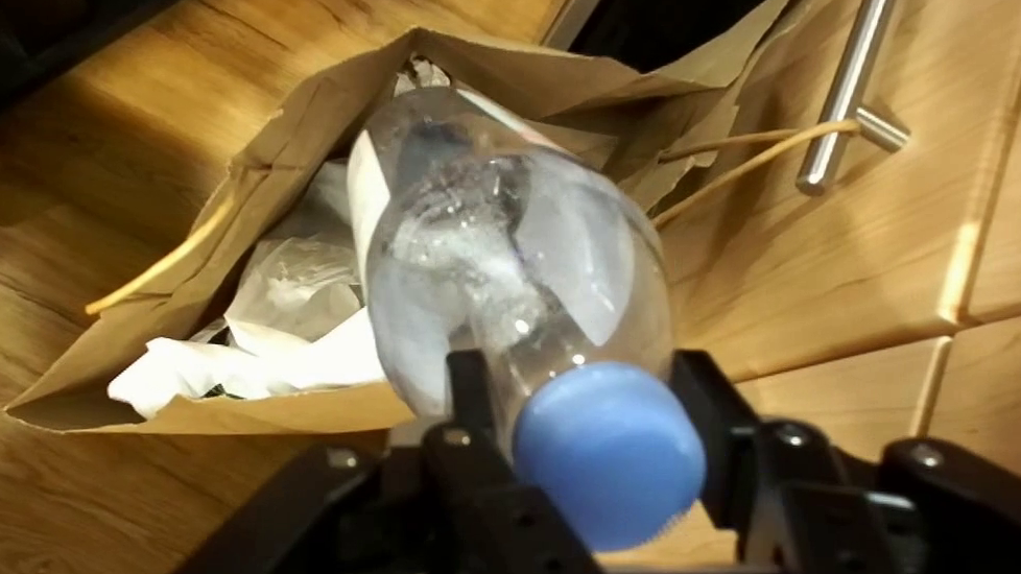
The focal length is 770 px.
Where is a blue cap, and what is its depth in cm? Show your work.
Position in the image: (610, 452)
Edges: (546, 384), (675, 516)
Size in pixels = sqrt((675 - 546)^2 + (516 - 384)^2) = 185 px
Physical size: about 3.3 cm
Depth = focal length * physical size / size in pixels = 770 * 3.3 / 185 = 13.7 cm
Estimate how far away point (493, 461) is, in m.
0.116
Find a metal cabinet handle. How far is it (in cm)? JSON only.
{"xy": [841, 108], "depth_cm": 27.3}
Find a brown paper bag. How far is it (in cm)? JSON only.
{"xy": [577, 92], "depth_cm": 37.2}
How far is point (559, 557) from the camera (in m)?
0.086
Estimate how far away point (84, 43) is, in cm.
79.1
